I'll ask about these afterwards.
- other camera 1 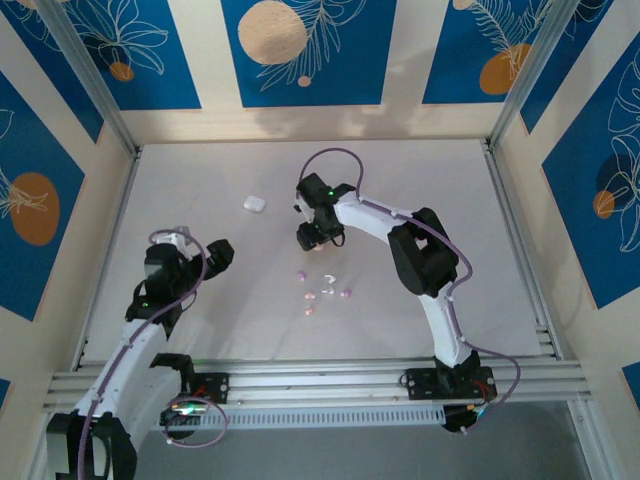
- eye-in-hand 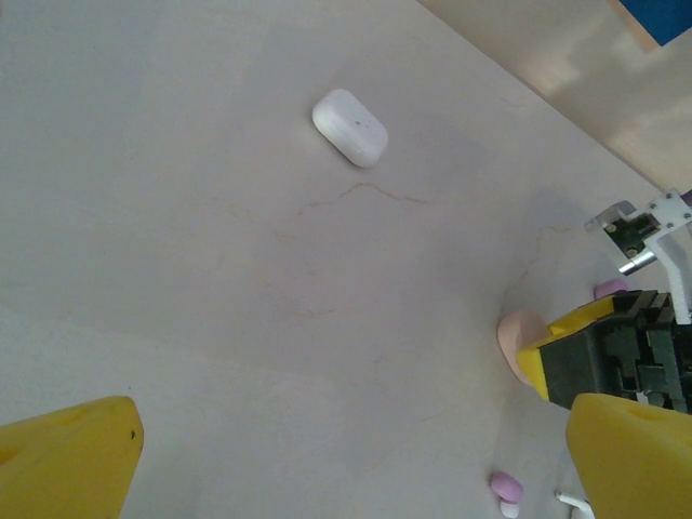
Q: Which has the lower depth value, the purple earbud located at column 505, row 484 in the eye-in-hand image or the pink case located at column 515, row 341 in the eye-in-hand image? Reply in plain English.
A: Looks like the purple earbud.
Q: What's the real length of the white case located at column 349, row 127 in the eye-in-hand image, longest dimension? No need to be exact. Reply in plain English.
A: It's about 2 inches long.
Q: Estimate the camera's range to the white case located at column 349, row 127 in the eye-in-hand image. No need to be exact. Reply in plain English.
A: Roughly 12 inches from the viewpoint.
